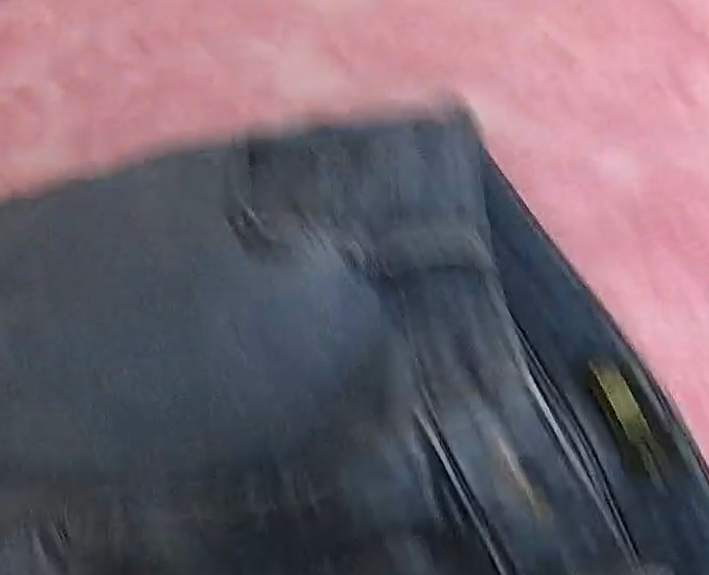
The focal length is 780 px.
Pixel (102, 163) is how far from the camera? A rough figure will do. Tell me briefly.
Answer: Approximately 455mm.
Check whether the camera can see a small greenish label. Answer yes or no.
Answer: yes
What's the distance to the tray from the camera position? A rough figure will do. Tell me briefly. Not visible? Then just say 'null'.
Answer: null
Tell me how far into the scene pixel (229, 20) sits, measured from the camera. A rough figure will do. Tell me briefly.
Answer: Looks like 564mm.
